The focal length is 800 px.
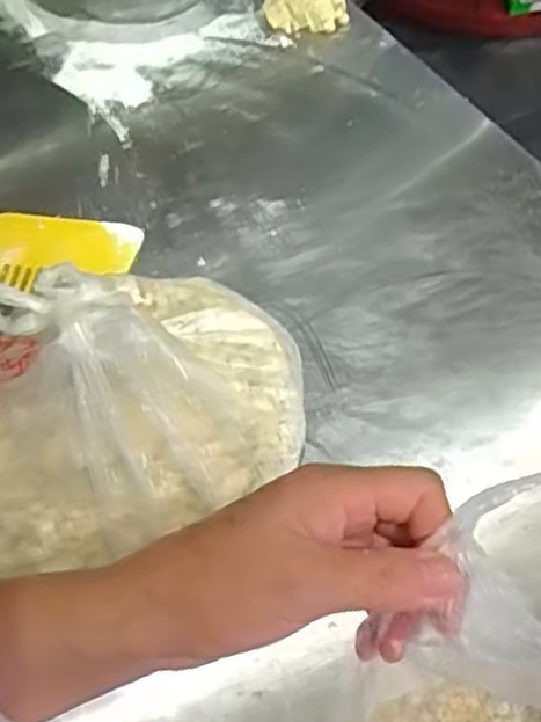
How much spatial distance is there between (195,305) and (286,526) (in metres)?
0.449

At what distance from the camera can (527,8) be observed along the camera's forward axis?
6.981ft

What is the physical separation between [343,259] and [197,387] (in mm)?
260

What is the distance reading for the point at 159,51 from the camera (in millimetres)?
1003

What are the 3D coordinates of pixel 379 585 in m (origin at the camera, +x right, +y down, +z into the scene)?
(0.039, 0.081, 0.286)

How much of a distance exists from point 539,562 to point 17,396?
0.448 meters

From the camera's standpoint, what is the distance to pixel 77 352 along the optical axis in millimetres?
605

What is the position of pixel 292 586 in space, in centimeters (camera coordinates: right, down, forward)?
(0.8, 8.1, 28.2)

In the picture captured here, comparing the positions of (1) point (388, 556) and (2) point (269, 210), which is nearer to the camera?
(1) point (388, 556)

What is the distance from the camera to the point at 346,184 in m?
0.881

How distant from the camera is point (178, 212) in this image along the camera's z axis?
2.874 feet

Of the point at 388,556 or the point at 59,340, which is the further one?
the point at 59,340

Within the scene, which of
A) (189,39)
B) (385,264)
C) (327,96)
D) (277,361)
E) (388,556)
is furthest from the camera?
(189,39)

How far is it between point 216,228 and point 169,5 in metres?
0.354

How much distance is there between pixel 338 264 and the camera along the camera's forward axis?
0.821 m

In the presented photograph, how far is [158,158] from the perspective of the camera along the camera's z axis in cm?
92.2

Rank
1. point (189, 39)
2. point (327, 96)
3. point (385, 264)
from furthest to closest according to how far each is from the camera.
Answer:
point (189, 39) > point (327, 96) > point (385, 264)

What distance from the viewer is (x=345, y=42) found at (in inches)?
40.17

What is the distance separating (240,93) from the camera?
99.1cm

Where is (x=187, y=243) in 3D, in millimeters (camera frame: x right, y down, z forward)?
(-88, -122, 850)

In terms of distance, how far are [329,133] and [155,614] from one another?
72.2cm

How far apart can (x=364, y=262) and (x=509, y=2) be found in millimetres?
1586

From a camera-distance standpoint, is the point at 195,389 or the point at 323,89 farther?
the point at 323,89
